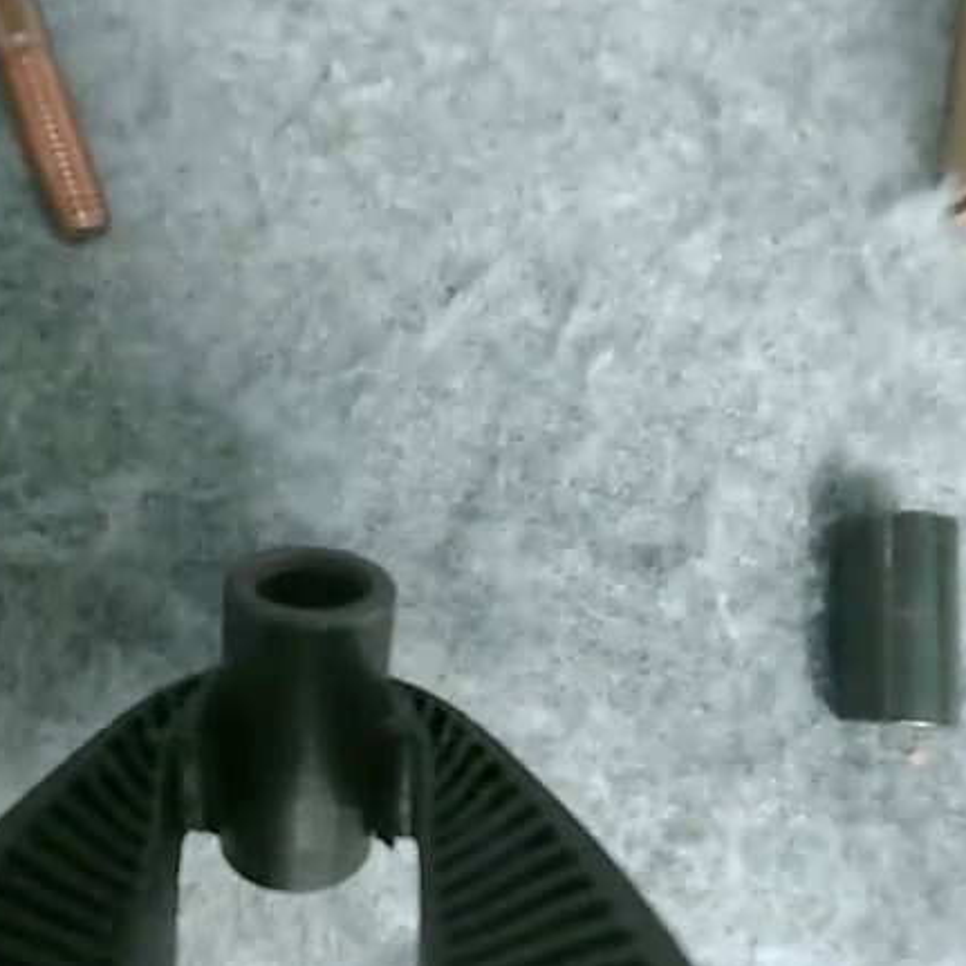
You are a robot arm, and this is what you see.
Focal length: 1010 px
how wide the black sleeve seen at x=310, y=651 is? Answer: 0.8 inches
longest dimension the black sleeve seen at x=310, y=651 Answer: 1.5 inches
